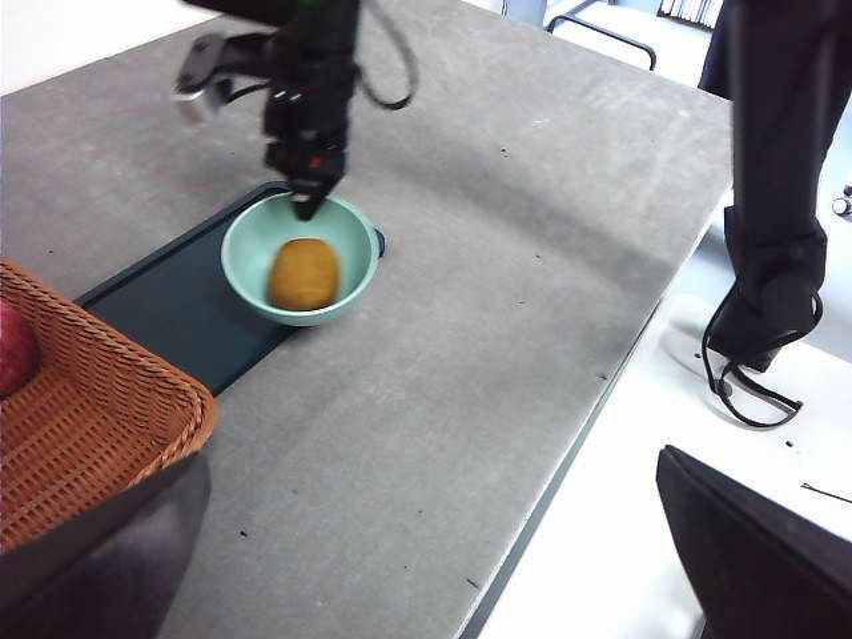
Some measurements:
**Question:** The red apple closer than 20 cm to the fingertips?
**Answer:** no

